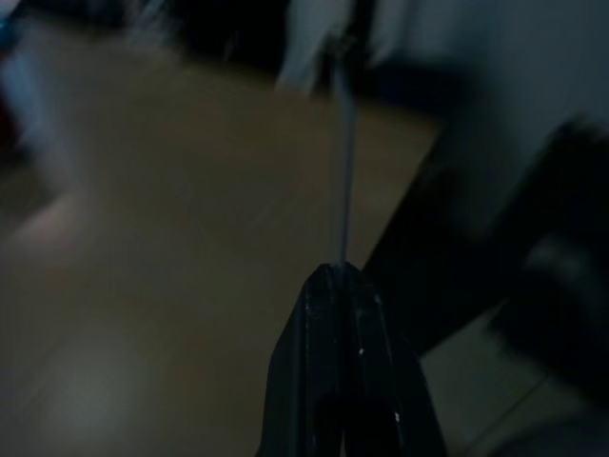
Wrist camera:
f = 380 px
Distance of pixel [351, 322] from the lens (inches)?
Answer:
The camera is 3.0in from pixel [351, 322].
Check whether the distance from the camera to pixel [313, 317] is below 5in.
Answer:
Yes.
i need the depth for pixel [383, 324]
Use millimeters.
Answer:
About 76mm.
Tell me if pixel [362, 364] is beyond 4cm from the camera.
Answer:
Yes.
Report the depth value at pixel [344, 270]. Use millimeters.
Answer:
It's roughly 96mm from the lens.
